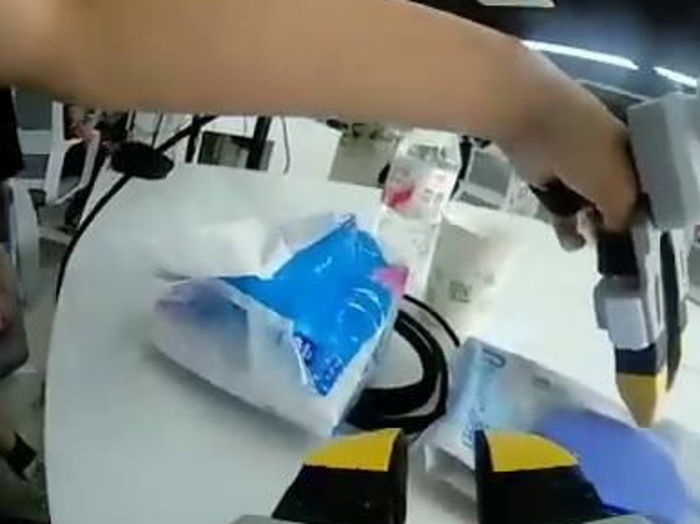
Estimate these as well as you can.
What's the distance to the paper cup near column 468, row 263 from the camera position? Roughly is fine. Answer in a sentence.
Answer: The photo places the paper cup near column 468, row 263 at a depth of 27 cm.
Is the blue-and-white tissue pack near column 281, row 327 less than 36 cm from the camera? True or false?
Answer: true
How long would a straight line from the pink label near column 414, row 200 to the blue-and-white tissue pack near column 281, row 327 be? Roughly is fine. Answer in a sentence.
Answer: The distance of the pink label near column 414, row 200 from the blue-and-white tissue pack near column 281, row 327 is about 22 cm.
